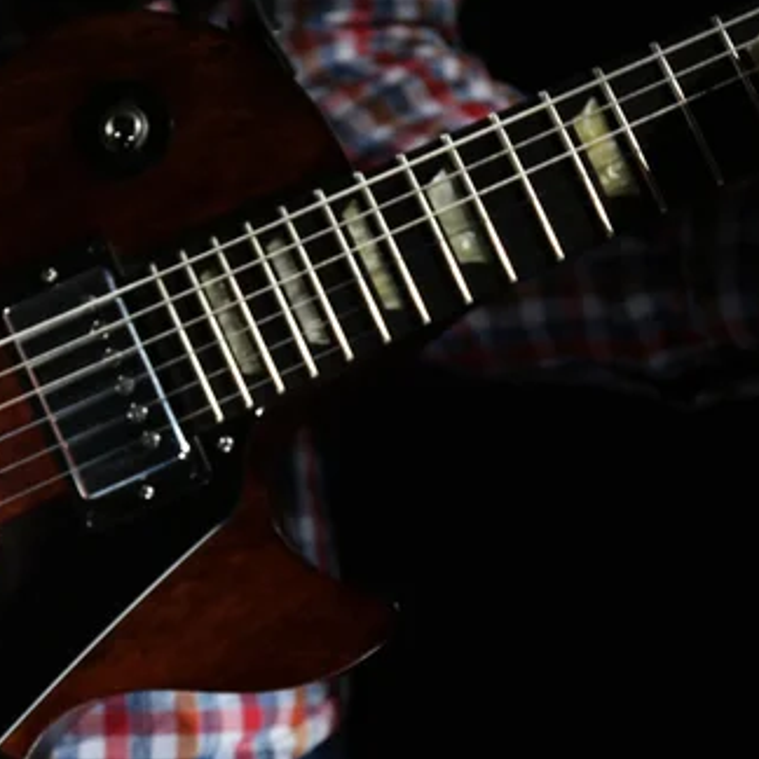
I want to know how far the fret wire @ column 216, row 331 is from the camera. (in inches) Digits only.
24.7
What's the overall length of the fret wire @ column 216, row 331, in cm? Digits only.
5.7
